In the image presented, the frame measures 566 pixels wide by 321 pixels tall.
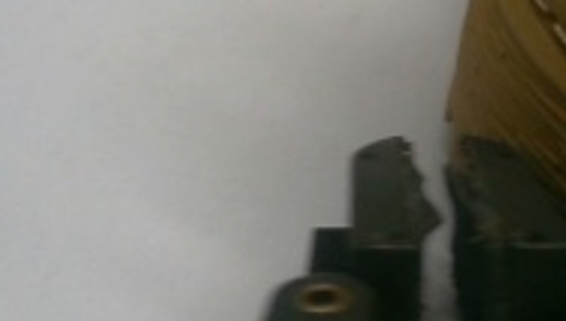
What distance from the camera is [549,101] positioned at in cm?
7.6

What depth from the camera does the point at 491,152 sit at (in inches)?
3.44

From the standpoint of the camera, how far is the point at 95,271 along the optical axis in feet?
0.416

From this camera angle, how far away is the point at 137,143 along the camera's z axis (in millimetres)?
142

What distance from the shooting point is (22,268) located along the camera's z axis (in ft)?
0.421

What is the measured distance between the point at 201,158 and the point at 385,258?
2.82 inches

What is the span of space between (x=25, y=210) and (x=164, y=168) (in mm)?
27

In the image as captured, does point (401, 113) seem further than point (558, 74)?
Yes

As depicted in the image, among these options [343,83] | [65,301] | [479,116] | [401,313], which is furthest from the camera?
[343,83]

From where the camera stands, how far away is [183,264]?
0.126 m

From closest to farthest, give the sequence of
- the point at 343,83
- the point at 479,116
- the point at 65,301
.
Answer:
the point at 479,116, the point at 65,301, the point at 343,83

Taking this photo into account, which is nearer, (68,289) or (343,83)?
(68,289)

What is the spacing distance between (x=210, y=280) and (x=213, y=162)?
26 mm

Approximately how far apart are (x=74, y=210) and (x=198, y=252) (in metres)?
0.027

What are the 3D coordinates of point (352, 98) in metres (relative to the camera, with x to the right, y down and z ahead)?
(0.016, -0.014, 0.143)

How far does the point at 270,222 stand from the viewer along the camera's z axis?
0.422ft

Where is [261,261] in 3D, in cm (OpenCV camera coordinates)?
(-0.4, 1.9, 12.4)

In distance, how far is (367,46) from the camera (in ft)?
0.496

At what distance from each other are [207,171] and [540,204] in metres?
0.077

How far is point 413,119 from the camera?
0.139 m

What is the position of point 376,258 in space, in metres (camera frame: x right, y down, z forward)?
(0.011, 0.011, 0.073)

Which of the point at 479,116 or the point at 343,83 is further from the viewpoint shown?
the point at 343,83
